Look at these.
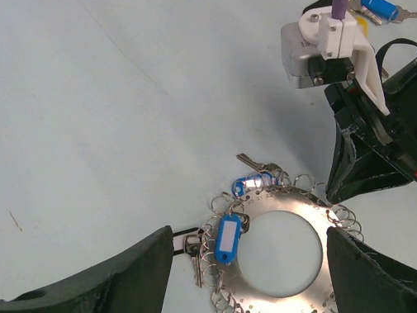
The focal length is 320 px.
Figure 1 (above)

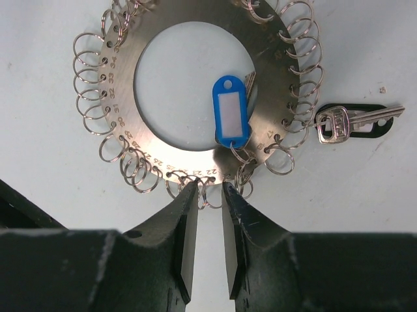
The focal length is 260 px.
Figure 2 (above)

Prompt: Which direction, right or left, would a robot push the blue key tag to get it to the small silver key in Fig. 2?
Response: right

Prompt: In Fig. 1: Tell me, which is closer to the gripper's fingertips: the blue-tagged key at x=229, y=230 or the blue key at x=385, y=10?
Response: the blue-tagged key

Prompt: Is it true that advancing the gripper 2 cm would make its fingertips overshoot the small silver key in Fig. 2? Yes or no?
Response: no

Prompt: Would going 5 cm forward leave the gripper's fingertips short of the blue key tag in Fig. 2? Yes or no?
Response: yes

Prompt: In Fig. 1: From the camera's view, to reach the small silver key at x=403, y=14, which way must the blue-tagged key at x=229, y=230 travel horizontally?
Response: right

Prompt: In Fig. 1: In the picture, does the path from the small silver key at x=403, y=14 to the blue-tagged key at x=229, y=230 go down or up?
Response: down

